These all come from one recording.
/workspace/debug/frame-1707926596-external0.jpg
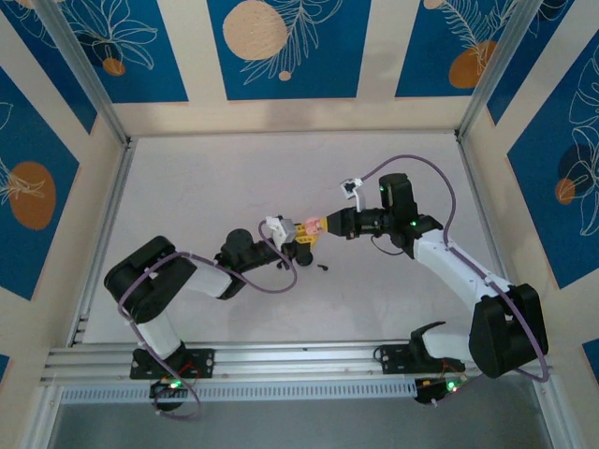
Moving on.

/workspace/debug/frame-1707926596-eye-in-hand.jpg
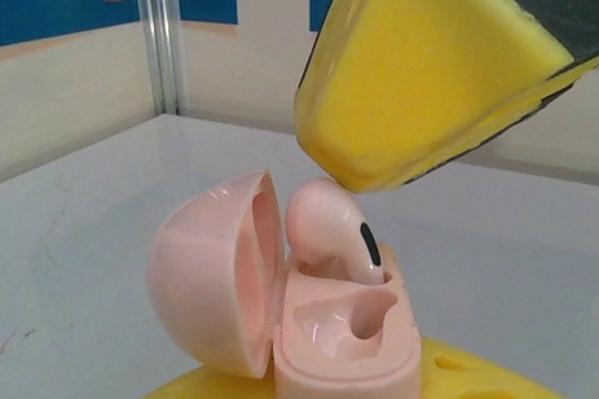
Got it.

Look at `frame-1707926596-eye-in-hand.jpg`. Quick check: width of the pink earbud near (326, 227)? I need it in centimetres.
1.2 cm
